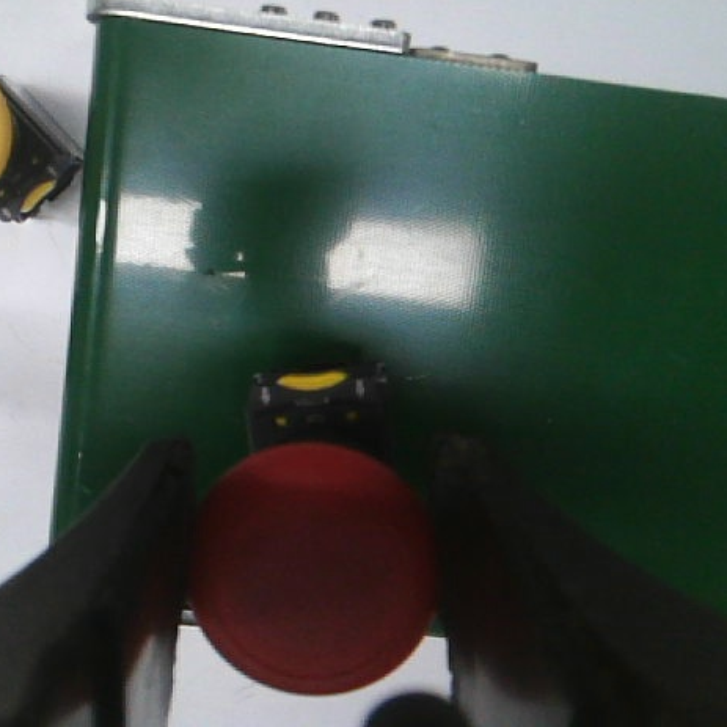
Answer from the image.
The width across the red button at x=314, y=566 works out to four centimetres.
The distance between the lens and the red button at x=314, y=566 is twelve centimetres.
